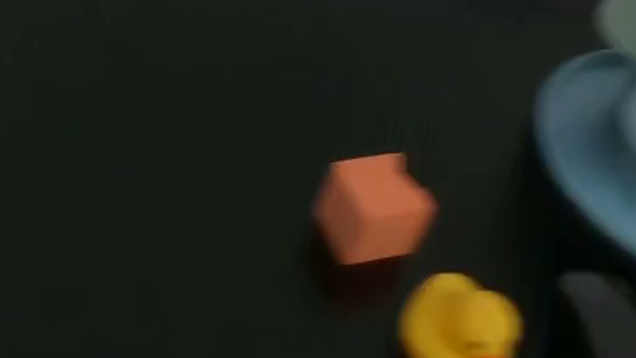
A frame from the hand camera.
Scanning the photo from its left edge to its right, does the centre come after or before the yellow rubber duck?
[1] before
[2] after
1
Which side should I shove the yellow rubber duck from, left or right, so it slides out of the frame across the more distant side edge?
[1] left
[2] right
2
